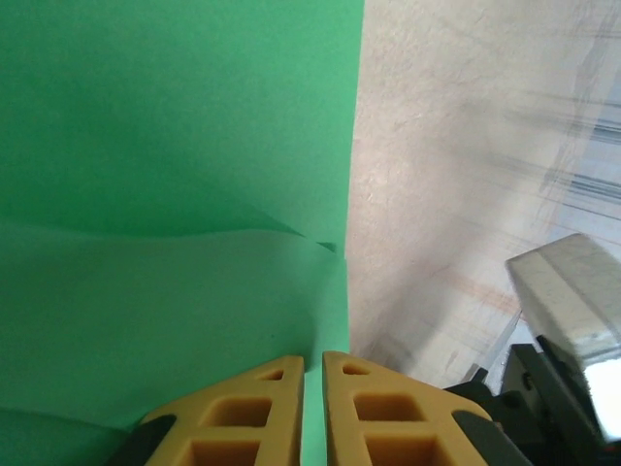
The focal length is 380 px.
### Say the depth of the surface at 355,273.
0.107 meters.

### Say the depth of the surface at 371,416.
0.073 meters.

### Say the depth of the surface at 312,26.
0.063 meters.

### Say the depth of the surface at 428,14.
0.086 meters.

